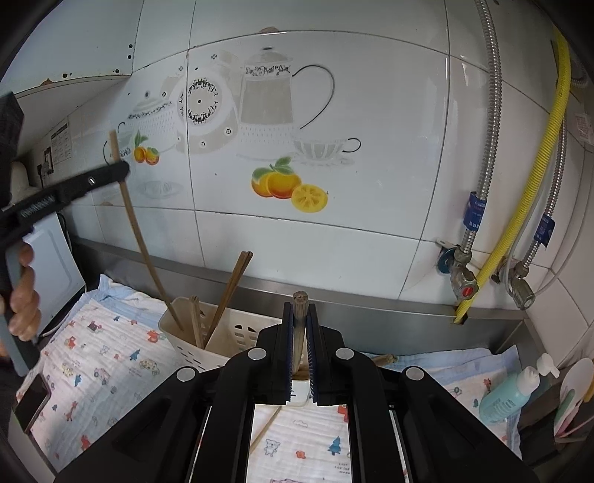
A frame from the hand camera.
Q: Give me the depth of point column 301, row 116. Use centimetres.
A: 22.8
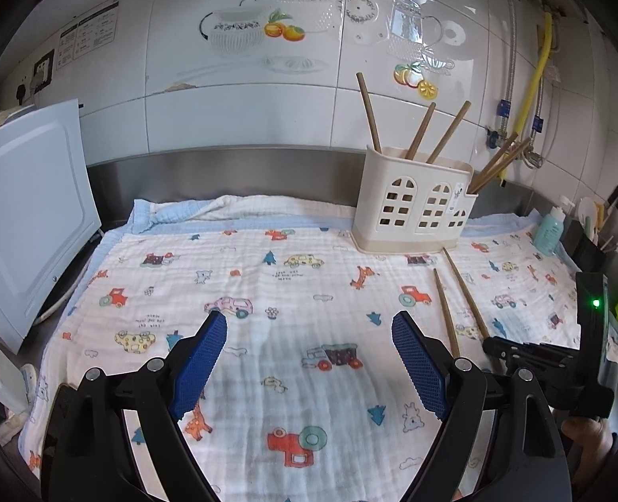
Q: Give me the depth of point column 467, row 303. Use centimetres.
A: 26.8
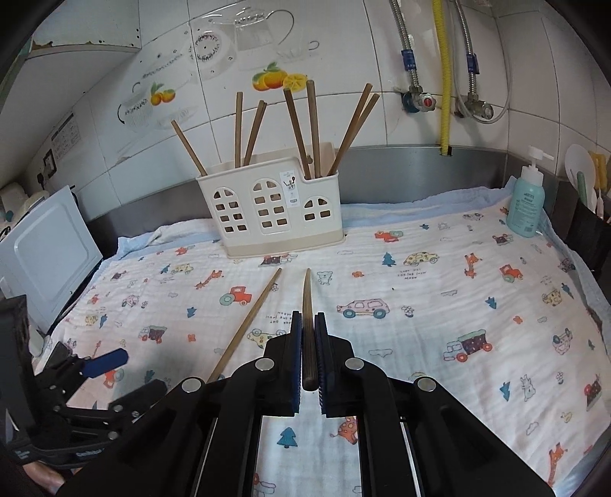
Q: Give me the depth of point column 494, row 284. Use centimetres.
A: 22.5
